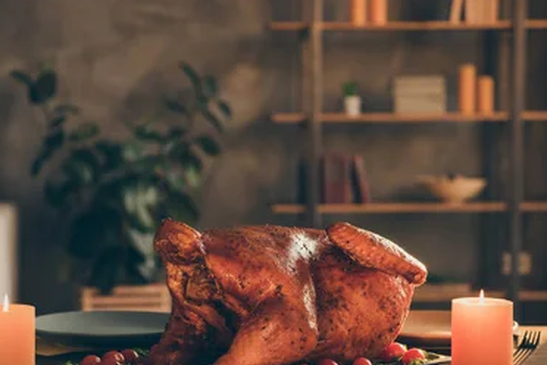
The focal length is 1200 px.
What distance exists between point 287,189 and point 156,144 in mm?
597

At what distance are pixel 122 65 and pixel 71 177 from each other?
0.74 meters

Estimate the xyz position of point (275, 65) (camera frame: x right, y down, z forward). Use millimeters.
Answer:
(9, -500, 5152)

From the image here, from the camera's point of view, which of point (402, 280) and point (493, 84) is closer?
point (402, 280)

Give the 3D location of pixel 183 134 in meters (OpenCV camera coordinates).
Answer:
(-0.37, -0.19, 4.89)

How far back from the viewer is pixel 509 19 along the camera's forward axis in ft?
16.6

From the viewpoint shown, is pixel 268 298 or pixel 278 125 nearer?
pixel 268 298

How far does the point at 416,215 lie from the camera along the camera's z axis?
5.24 metres

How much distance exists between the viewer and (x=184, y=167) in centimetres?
473

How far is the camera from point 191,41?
5.15m

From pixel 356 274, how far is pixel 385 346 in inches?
4.7

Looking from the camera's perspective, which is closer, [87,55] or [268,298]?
[268,298]

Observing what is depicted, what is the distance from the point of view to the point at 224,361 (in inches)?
60.5

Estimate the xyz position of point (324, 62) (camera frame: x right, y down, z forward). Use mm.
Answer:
(217, -512, 5159)

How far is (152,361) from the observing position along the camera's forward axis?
1632 millimetres

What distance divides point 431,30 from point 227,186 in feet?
3.61

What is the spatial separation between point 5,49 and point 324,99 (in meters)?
1.38

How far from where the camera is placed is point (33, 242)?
5.16 meters

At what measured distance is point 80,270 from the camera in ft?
16.4

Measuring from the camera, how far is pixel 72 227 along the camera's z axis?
15.5 feet

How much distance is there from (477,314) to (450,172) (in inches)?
143
